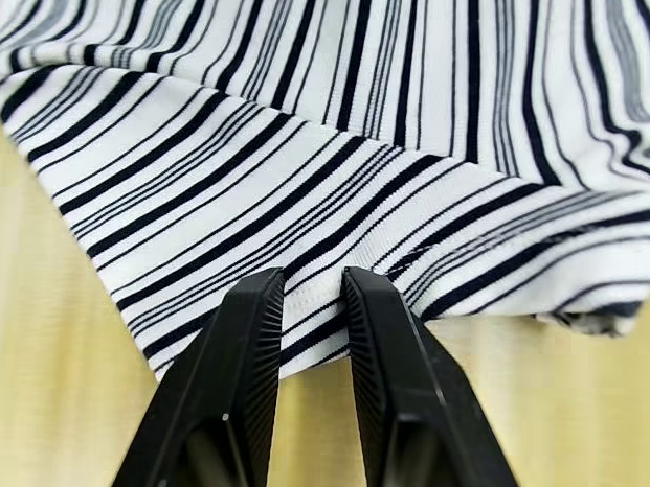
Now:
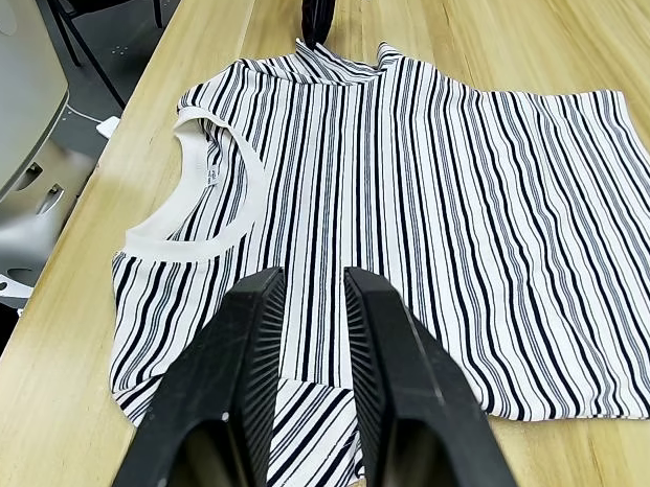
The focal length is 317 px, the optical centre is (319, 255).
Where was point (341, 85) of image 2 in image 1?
out of view
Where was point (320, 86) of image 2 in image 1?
out of view
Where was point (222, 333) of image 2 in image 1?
on the gripper
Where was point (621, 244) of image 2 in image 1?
out of view
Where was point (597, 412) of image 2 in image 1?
out of view
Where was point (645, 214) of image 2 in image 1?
out of view
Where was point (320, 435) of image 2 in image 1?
[355, 239]
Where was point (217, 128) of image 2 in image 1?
out of view
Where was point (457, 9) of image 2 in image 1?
out of view
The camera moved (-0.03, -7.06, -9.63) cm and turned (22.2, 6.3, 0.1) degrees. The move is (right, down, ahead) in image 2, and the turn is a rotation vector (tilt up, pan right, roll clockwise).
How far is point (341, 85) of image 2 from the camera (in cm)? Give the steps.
Same point in image 1: out of view, so can't triangulate
Estimated depth ≈ 32.8 cm
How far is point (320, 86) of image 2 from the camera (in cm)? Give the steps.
Same point in image 1: out of view, so can't triangulate
Estimated depth ≈ 32.6 cm
